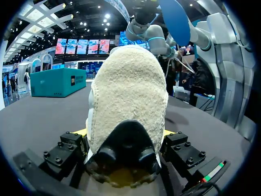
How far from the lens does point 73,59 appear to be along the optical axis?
4.580 m

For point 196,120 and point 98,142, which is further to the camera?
point 196,120

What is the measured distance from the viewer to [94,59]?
16.253ft

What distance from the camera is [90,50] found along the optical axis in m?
4.714

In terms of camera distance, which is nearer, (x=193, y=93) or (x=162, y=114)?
(x=162, y=114)

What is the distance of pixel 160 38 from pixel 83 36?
6369 mm

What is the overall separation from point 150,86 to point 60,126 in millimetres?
190

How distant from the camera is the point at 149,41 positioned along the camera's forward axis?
39.0 centimetres

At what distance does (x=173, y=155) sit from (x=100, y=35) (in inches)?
252.81

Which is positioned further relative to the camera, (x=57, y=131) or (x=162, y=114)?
(x=57, y=131)

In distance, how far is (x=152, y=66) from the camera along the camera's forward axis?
6.2 centimetres

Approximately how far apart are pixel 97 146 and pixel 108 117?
0.082ft

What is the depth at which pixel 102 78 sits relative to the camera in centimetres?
6.1

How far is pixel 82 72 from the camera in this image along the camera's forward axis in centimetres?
53.9

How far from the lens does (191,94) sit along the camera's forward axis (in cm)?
107.0

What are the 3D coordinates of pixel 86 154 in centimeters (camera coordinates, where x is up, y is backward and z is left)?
(-6.0, -6.9, 4.4)

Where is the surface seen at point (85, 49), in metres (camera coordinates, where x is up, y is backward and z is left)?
(3.240, -4.580, 2.855)
